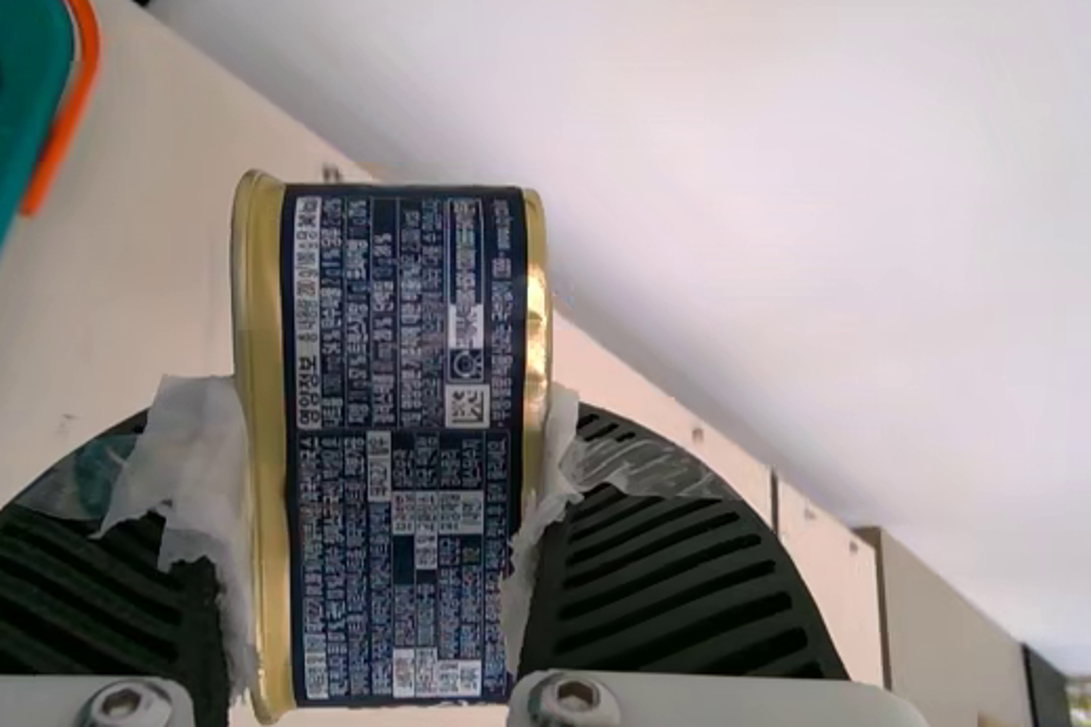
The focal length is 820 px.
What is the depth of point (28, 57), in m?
0.31
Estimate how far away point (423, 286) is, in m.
0.12
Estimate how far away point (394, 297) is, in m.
0.12
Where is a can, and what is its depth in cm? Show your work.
Location: (389, 303)
Edges: (388, 185), (407, 703)
Size in the image = sqrt((407 - 388)^2 + (703 - 185)^2) = 518 px
Real size ≈ 7.8 cm
Distance = focal length * real size / size in the image = 820 * 7.8 / 518 = 12.3 cm
